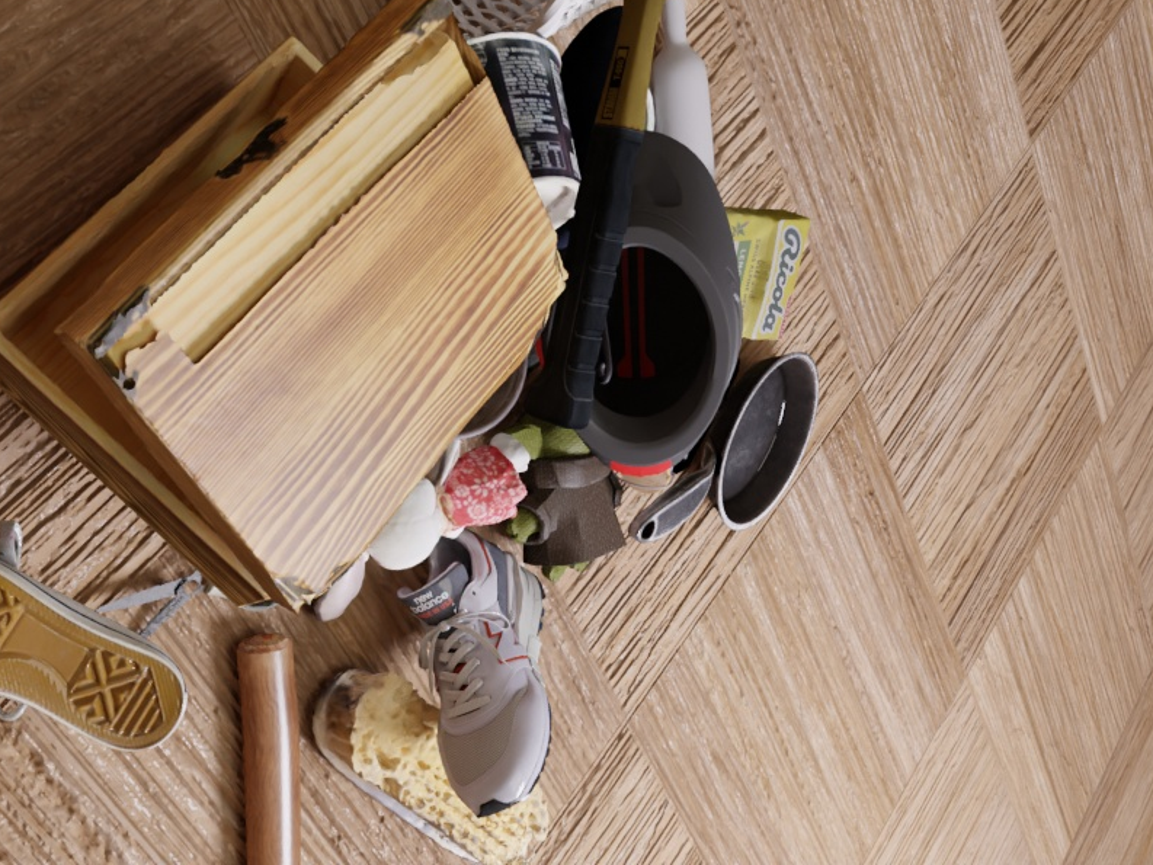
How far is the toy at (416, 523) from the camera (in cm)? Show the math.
Edge pixels: (313, 605), (523, 483)
Actual span parallel to the image plane ≈ 17.9 cm
Apparent span = √((523 − 313)² + (605 − 483)²) = 243 px
Focal length ≈ 1330 px
Distance = focal length × actual span ÷ apparent span = 1330 × 17.9 ÷ 243 = 98.0 cm
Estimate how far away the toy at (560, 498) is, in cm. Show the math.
Edge pixels: (554, 425), (554, 580)
Actual span parallel to the image plane ≈ 13.1 cm
Apparent span = 580 − 425 = 155 px
Distance = focal length × actual span ÷ apparent span = 1330 × 13.1 ÷ 155 = 112.4 cm
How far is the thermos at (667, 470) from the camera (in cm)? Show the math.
Edge pixels: (611, 469), (737, 360)
Actual span parallel to the image plane ≈ 14.8 cm
Apparent span = √((737 − 611)² + (469 − 360)²) = 167 px
Distance = focal length × actual span ÷ apparent span = 1330 × 14.8 ÷ 167 = 117.9 cm
